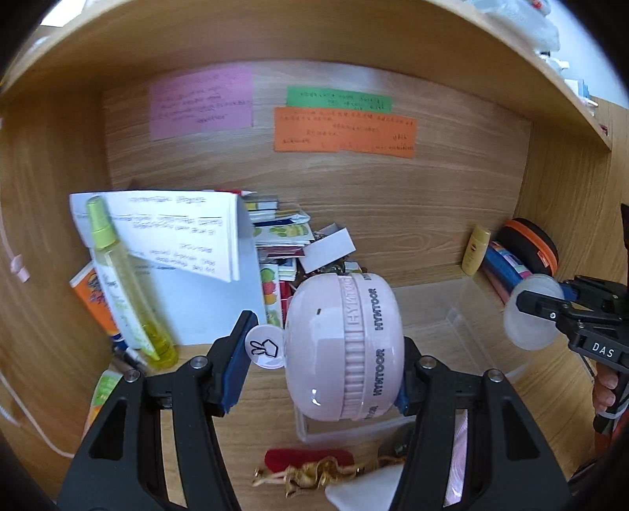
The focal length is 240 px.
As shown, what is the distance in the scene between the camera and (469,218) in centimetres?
41.1

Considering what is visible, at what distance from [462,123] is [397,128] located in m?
0.132

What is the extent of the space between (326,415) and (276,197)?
0.303 meters

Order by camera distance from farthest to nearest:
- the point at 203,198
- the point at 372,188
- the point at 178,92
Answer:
the point at 372,188 → the point at 178,92 → the point at 203,198

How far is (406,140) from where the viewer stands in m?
0.317

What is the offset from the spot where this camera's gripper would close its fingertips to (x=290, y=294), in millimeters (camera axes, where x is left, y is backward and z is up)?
(30, -170, -15)

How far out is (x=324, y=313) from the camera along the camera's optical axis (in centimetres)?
7.6

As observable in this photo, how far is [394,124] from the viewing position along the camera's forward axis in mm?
301

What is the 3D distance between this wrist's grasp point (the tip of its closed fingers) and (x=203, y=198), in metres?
0.107

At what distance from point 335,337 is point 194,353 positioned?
0.911 feet

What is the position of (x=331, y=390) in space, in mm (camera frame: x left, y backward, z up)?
(-5, -67, -43)

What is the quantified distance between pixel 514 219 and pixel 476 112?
0.241m

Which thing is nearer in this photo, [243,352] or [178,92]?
[243,352]

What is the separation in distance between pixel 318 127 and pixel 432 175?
203mm

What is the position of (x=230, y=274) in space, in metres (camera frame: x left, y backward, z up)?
(0.064, -0.176, -0.016)

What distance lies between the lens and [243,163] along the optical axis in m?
0.300

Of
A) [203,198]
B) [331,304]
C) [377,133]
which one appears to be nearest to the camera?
[331,304]

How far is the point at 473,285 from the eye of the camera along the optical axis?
28.2cm

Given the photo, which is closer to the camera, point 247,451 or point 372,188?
point 247,451

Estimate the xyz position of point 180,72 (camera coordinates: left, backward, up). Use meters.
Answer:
(0.174, -0.210, 0.236)

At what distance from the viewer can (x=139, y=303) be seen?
0.201m

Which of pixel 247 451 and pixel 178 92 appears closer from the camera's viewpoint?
pixel 247 451

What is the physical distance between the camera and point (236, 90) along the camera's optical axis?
24.5 centimetres

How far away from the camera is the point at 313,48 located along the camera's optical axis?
0.206 m

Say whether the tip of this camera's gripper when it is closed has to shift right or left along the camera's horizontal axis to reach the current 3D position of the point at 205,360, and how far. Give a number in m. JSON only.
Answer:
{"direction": "left", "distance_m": 0.038}

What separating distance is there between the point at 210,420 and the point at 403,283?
407 mm

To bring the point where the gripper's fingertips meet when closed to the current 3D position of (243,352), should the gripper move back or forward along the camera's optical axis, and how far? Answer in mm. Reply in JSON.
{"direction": "back", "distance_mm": 43}
